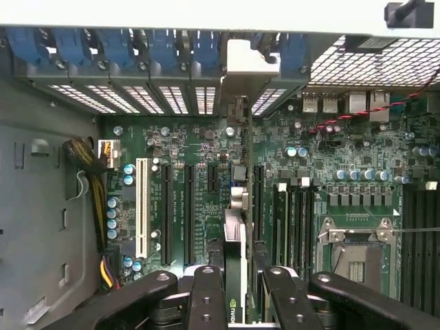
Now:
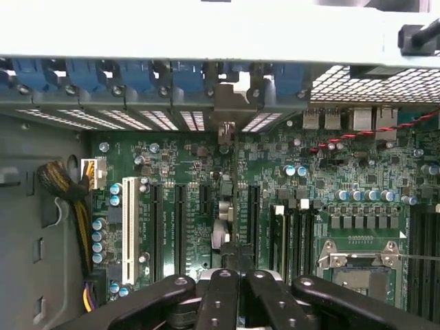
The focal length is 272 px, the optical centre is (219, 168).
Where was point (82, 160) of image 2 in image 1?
[99, 141]
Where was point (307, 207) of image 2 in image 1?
[308, 184]
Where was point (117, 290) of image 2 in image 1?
[130, 264]
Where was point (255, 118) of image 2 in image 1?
[261, 96]
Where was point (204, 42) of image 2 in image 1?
[226, 16]
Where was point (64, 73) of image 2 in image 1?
[96, 51]
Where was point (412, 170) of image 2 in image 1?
[404, 152]
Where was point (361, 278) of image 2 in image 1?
[358, 252]
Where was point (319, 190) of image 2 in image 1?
[318, 171]
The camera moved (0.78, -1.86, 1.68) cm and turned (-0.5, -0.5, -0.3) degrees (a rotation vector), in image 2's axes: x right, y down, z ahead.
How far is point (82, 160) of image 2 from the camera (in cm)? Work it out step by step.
In image 1: (99, 141)
Lens distortion: small
With the camera's turn undone = (99, 141) rotated by (0.5, 0.5, 0.3) degrees = (102, 138)
Disparity in y = 138 − 160 = -22 px
Pixels from centre = 138 − 168 = -30 px
Depth = (focal length × move down − pixels from centre × move ahead) ÷ disparity = (272 × (-1.86) − (-30) × 1.68) ÷ (-22) = (-505.92 − (-50.4)) ÷ (-22) = -455.52 ÷ (-22) = 20.7 cm
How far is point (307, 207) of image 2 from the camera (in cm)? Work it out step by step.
In image 1: (308, 184)
Lens distortion: small
With the camera's turn undone = (308, 184) rotated by (0.5, 0.5, 0.3) degrees = (311, 182)
Disparity in y = 182 − 207 = -25 px
Pixels from centre = 182 − 168 = 14 px
Depth = (focal length × move down − pixels from centre × move ahead) ÷ disparity = (272 × (-1.86) − 14 × 1.68) ÷ (-25) = (-505.92 − 23.52) ÷ (-25) = -529.44 ÷ (-25) = 21.2 cm
